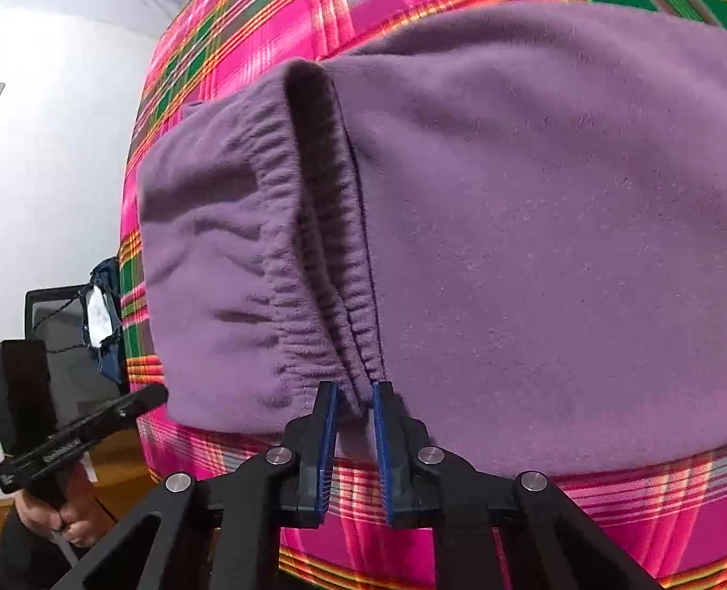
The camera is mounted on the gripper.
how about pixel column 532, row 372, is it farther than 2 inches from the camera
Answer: yes
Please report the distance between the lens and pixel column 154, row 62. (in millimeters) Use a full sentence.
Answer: Pixel column 154, row 62 appears at a camera distance of 373 millimeters.
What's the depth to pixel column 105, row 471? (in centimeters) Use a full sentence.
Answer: The distance between the lens and pixel column 105, row 471 is 61.8 centimeters.
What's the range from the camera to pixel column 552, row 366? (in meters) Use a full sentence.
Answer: Relative to the camera, pixel column 552, row 366 sits at a depth of 0.092 meters.
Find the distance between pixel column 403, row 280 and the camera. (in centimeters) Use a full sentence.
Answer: Seen from the camera, pixel column 403, row 280 lies at a depth of 12.3 centimeters.
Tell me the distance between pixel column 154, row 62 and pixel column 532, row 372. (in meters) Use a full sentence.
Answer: The 3D distance between pixel column 154, row 62 and pixel column 532, row 372 comes to 0.648 meters.
